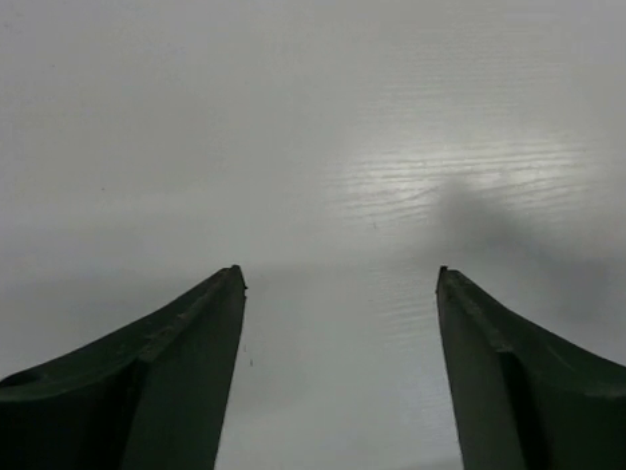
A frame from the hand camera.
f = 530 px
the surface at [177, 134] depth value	12.4 inches
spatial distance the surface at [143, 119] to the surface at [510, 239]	9.3 inches
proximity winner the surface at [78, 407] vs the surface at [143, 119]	The surface at [78, 407]
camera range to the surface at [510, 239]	12.9 inches
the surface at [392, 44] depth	12.6 inches
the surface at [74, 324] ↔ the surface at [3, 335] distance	1.5 inches
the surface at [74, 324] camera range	12.4 inches
